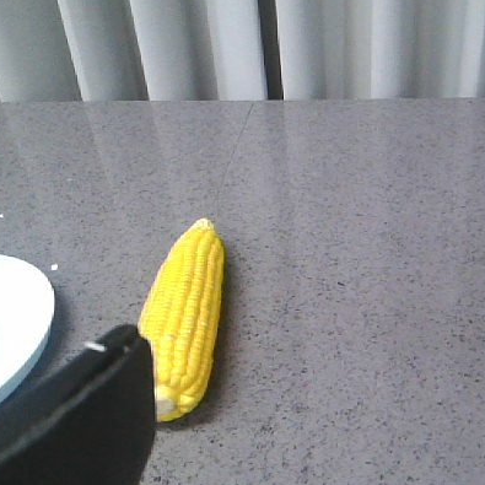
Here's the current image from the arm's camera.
2 centimeters wide hole, the corn seen at [181, 313] pass or not
Write 1 for yes and 0 for no.
0
